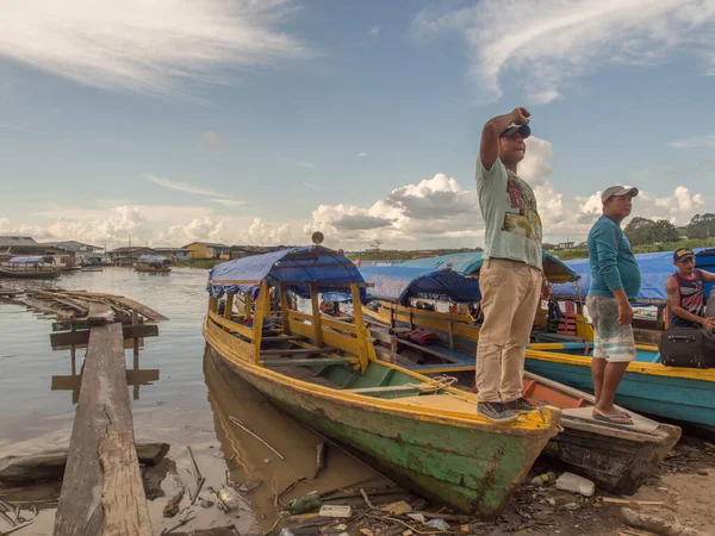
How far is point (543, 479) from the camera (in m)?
4.859
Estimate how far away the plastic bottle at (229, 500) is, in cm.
499.0
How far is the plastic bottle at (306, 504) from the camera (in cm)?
464.1
